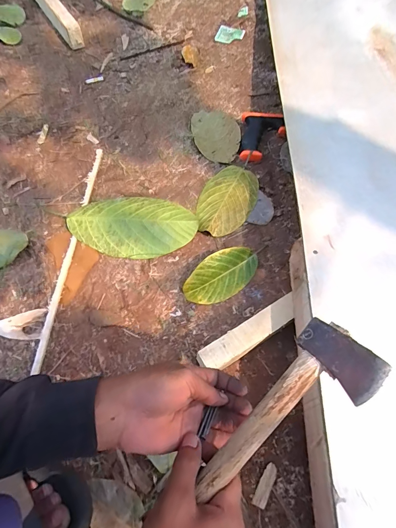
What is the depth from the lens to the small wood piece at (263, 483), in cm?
43.1
